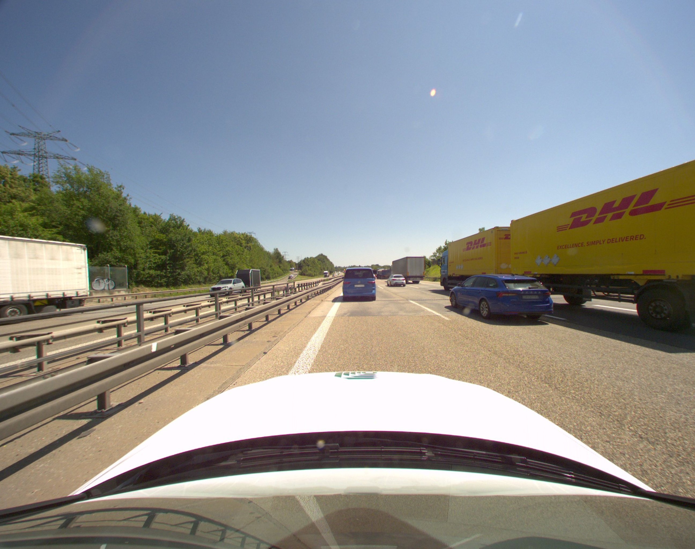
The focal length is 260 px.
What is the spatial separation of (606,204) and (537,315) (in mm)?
3898

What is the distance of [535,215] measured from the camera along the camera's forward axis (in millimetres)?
11109

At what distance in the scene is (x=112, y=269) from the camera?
1641cm

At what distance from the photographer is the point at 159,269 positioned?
121 ft

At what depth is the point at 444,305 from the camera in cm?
1165

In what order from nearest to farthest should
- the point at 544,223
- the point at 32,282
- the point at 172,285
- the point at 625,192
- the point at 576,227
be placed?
the point at 625,192 < the point at 576,227 < the point at 544,223 < the point at 32,282 < the point at 172,285

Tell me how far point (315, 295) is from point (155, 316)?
11.2 meters

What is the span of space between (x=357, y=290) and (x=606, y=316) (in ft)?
31.8

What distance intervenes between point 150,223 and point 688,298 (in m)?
54.8

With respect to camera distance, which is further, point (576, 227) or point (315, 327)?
point (576, 227)

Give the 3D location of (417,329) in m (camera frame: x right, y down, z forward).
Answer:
(1.72, 1.48, 6.89)

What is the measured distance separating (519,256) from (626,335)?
6.68 meters

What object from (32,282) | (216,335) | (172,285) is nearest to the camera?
(216,335)

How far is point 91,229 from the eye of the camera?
2604 centimetres

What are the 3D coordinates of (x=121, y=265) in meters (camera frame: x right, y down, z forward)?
(-24.59, -0.78, 27.74)

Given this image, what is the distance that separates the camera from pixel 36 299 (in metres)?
12.5

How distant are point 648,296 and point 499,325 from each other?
3.78 m

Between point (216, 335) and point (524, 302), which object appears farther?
point (524, 302)

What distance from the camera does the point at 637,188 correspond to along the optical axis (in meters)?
7.05

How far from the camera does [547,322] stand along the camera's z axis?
7660 millimetres

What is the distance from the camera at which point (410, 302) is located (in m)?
13.2

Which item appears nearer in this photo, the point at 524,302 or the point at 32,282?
the point at 524,302

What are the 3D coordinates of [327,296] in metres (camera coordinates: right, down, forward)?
(-1.63, 1.55, 17.01)
